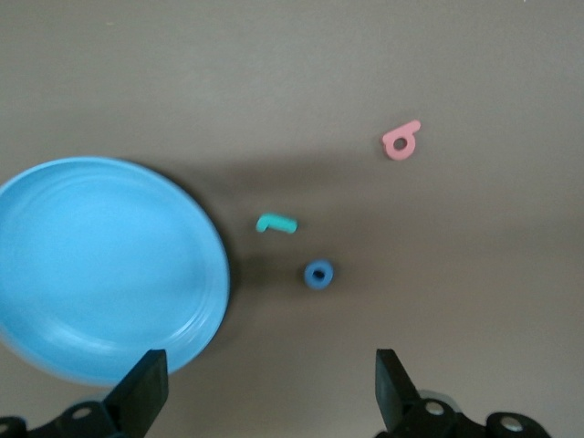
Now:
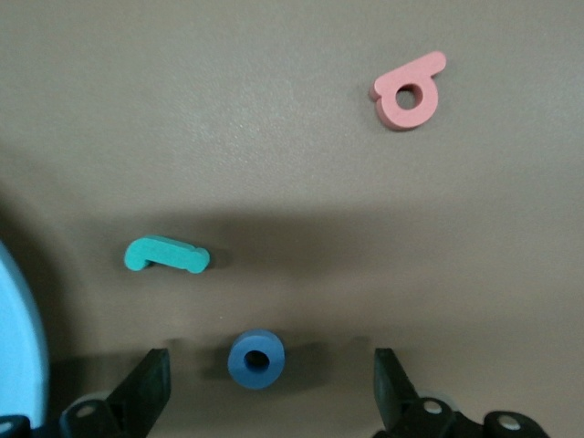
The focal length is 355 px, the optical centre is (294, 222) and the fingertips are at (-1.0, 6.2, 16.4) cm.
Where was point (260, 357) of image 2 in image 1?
[320, 274]
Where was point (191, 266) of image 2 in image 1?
[288, 230]
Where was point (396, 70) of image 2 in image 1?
[394, 130]
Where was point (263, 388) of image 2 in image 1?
[321, 289]
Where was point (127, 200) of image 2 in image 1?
[256, 196]
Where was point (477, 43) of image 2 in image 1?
[438, 114]
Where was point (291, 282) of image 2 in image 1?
[338, 236]
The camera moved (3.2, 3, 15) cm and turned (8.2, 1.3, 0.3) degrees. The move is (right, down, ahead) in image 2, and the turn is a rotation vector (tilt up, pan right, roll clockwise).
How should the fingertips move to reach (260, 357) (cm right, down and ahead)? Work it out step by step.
In image 1: (320, 274)
Lens distortion: small
Corrected for the turn = (320, 274) rotated by (-8.2, -1.3, -0.3) degrees = (313, 327)
Parallax in x = 313 - 260 = 53 px
Pixels from centre = 313 - 294 = 19 px
Depth = (focal length · move right - pixels from centre · move ahead) / parallax = (355 · 3.2 - 19 · 15) / 53 = (1136 - 285) / 53 = 851 / 53 = 16.1 cm
Right of the camera = (x - centre x) · depth / focal length = (260 - 294) · 16.1 / 355 = -1.5 cm
Down from the camera = (y - centre y) · depth / focal length = (357 - 222) · 16.1 / 355 = 6.1 cm
From the fingertips = (right, down, depth) - fingertips = (-1.5, 6.1, 16.1) - (-1.0, 6.2, 16.4) = (-0.5, -0.1, -0.3) cm
Would the fingertips close on that exact spot? yes
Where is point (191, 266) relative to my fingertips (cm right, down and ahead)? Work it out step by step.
In image 1: (288, 230)
Lens distortion: small
Corrected for the turn = (288, 230) rotated by (-8.2, -1.3, -0.3) degrees = (280, 281)
Parallax in x = 280 - 191 = 89 px
Pixels from centre = 280 - 294 = -14 px
Depth = (focal length · move right - pixels from centre · move ahead) / parallax = (355 · 3.2 - (-14) · 15) / 89 = (1136 - (-210)) / 89 = 1346 / 89 = 15.1 cm
Right of the camera = (x - centre x) · depth / focal length = (191 - 294) · 15.1 / 355 = -4.4 cm
Down from the camera = (y - centre y) · depth / focal length = (266 - 222) · 15.1 / 355 = 1.9 cm
From the fingertips = (right, down, depth) - fingertips = (-4.4, 1.9, 15.1) - (-1.0, 6.2, 16.4) = (-3.4, -4.3, -1.3) cm
Would the fingertips close on that exact spot? no
